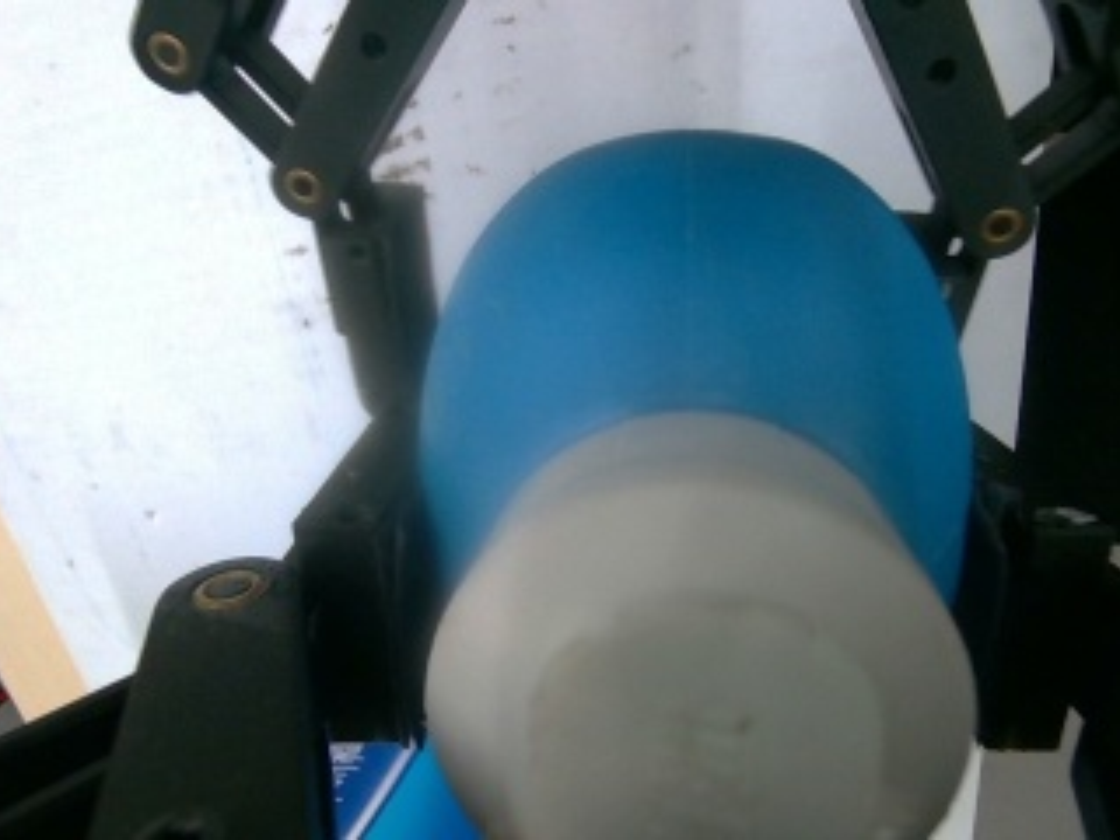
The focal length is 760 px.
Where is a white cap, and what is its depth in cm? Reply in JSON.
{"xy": [701, 680], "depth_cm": 5.7}
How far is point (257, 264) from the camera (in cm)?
32.5
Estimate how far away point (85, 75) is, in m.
0.30
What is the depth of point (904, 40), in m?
0.09
